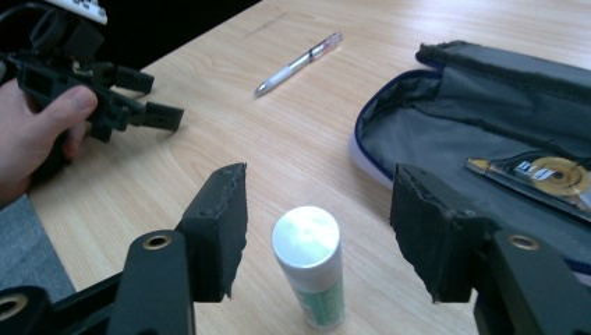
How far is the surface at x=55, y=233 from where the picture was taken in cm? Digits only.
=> 25.5
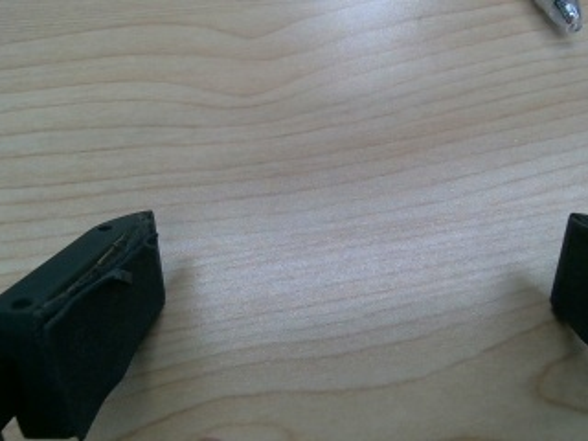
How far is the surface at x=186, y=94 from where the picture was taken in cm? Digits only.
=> 12.5
